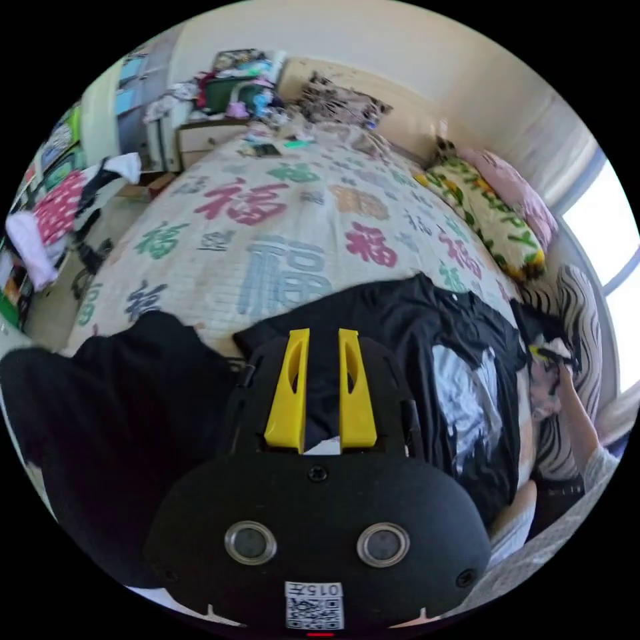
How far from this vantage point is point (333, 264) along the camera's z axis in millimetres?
348

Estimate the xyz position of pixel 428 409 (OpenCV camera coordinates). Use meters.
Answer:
(0.176, 0.138, 0.267)

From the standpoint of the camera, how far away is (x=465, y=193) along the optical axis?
30.59 inches

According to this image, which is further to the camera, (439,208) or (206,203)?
(439,208)

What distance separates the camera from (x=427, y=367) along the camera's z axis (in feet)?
0.98

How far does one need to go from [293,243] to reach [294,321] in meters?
0.17

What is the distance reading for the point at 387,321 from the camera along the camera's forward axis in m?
0.32

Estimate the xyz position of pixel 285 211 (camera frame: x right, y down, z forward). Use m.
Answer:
(-0.089, -0.269, 0.383)

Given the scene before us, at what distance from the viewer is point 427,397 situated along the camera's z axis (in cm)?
27.3

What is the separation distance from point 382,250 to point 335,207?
0.17 m

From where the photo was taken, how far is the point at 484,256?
67.8cm

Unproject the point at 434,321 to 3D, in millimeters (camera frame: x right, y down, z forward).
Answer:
(233, -11, 352)

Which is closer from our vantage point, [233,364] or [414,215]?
[233,364]

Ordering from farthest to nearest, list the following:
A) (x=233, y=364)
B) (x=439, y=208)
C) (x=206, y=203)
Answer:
(x=439, y=208) → (x=206, y=203) → (x=233, y=364)

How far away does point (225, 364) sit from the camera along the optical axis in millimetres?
211

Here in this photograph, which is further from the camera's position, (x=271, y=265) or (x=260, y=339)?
(x=271, y=265)

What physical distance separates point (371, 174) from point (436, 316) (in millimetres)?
713

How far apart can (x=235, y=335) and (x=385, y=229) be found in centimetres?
45.6

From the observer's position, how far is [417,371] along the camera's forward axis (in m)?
0.29

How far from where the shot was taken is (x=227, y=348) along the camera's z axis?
0.778 feet

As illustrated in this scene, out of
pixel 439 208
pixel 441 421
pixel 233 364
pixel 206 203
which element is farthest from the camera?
pixel 439 208

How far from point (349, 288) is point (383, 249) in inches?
6.76

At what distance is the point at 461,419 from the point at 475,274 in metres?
0.51
